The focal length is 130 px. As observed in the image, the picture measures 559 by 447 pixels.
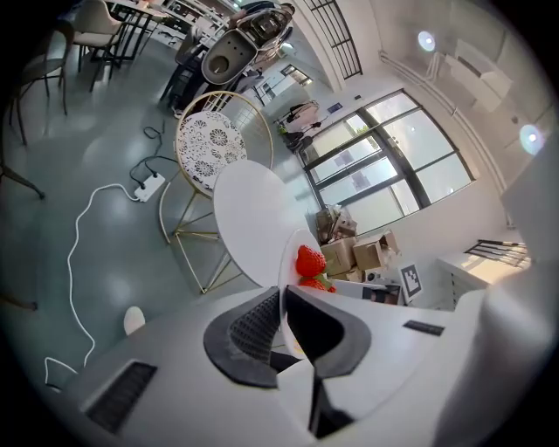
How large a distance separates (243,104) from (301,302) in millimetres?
4092

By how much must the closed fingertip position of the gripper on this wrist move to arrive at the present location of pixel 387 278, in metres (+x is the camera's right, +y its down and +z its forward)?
(0.187, 0.048, 0.083)

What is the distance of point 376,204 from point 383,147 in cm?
169.7

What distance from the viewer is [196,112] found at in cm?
39.6

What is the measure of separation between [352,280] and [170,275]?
8.011 feet

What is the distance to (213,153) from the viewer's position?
530 mm

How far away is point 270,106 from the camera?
360.0cm

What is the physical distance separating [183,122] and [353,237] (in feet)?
10.234

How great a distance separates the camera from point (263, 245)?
35.4 cm

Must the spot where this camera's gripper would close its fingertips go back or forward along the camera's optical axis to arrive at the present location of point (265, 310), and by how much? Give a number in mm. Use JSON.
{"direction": "back", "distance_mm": 27}

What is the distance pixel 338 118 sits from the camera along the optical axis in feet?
11.322

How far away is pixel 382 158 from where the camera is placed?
2909mm

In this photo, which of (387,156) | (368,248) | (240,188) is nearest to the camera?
(240,188)

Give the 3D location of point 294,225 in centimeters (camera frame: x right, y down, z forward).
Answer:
(5.8, 1.2, 55.6)

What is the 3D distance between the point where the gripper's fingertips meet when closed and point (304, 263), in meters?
0.027

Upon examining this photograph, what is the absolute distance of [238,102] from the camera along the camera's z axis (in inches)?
96.04

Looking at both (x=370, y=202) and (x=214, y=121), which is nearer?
(x=214, y=121)

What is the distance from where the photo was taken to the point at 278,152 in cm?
313.0

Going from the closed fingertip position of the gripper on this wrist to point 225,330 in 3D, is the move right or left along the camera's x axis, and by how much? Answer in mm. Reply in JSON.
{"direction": "left", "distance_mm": 34}

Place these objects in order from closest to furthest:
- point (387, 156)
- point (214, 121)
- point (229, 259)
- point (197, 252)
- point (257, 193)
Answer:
point (257, 193) < point (214, 121) < point (197, 252) < point (229, 259) < point (387, 156)

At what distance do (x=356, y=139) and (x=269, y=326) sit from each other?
4682 mm

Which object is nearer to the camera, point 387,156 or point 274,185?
point 274,185

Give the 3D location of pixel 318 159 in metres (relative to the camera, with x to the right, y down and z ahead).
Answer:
(1.179, -2.024, 3.872)

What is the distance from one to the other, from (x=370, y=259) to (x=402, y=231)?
1.361 metres

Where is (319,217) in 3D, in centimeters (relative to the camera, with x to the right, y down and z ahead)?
(92.2, -12.3, 312.6)

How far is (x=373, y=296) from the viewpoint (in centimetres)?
17.1

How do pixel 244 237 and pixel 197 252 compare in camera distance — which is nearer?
pixel 244 237
